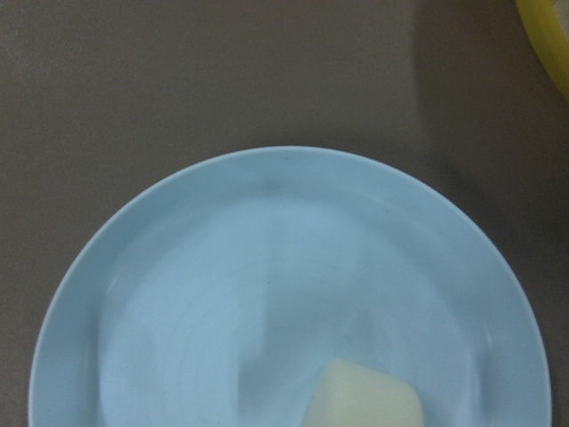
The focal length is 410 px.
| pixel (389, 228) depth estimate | 16.3 cm |
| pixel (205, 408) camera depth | 16.3 cm |
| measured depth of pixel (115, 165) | 17.3 cm |
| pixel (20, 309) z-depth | 17.1 cm |
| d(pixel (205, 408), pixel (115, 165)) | 10.6 cm |
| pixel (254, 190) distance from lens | 16.3 cm |
